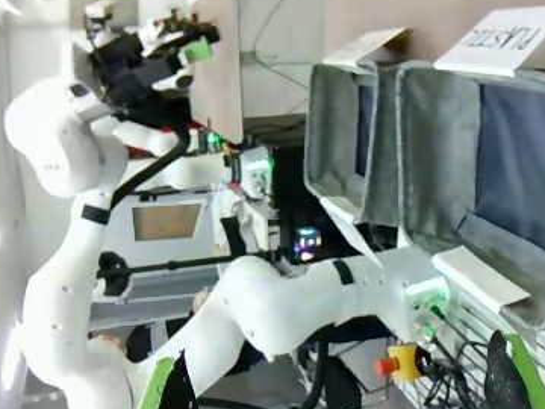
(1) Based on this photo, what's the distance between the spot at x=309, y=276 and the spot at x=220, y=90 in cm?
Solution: 137.8 centimeters
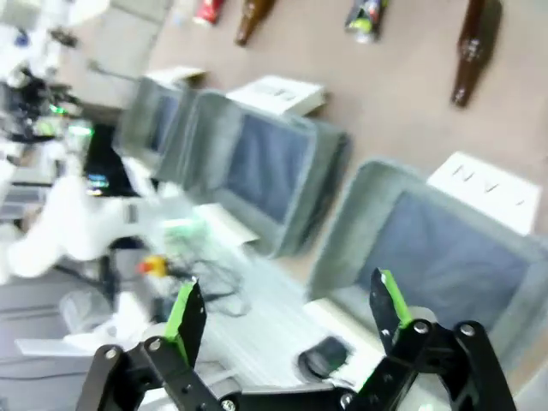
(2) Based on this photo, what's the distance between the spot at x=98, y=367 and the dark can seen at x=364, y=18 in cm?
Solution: 51.8 centimeters
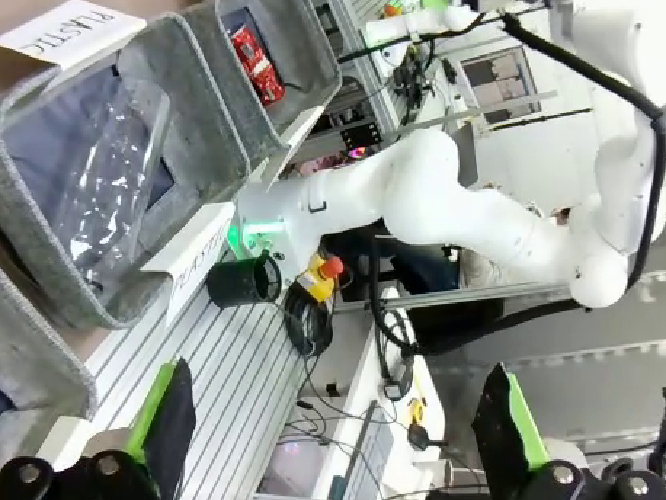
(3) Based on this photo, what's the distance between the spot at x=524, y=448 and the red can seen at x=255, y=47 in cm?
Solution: 74.6 centimeters
